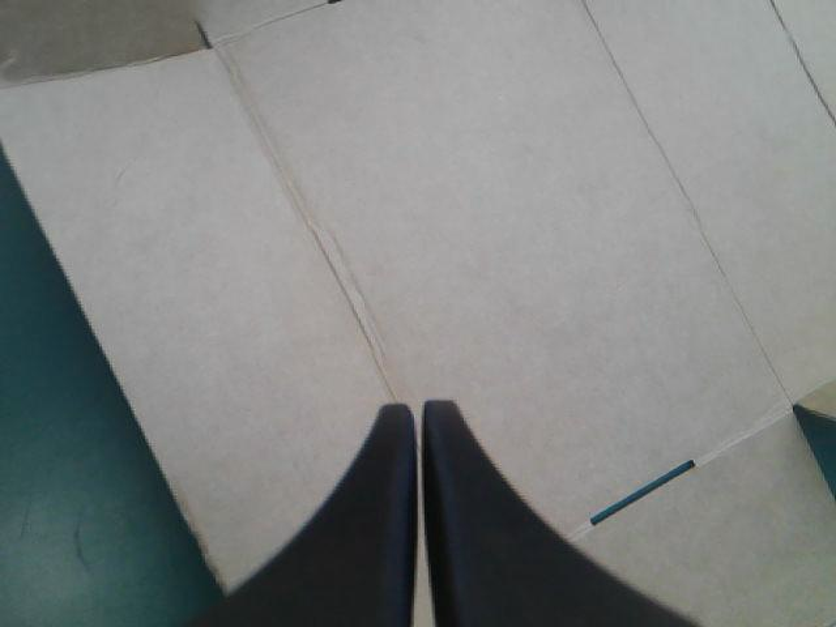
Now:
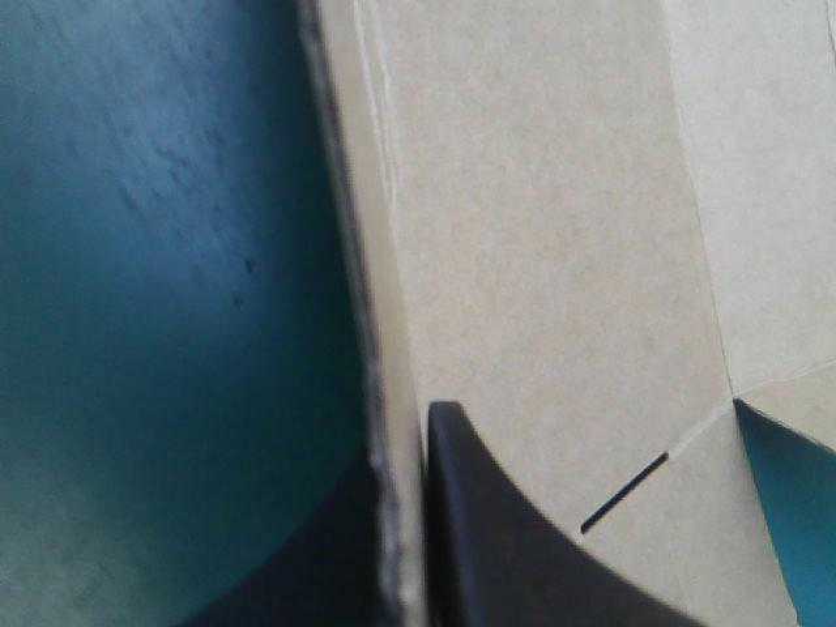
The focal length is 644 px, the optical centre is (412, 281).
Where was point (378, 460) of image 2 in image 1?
on the gripper
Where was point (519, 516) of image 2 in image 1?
on the gripper
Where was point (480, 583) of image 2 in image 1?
on the gripper
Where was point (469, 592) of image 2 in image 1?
on the gripper
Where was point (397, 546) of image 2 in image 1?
on the gripper
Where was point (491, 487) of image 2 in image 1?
on the gripper
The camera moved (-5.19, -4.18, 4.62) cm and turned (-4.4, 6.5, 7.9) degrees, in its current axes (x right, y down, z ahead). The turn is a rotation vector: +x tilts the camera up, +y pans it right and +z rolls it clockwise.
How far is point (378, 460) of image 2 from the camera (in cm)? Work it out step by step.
Match in image 1: it moves with the camera, so can't triangulate
Depth: about 9.4 cm
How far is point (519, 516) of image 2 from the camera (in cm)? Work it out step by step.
Match in image 1: it moves with the camera, so can't triangulate
Depth: about 7.9 cm
